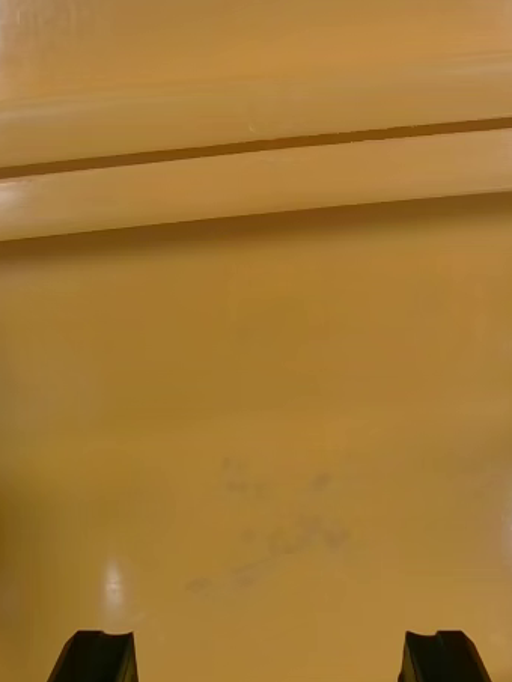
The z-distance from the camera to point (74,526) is 25.2cm.
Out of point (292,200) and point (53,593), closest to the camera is point (292,200).
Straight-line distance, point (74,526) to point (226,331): 10.8cm.
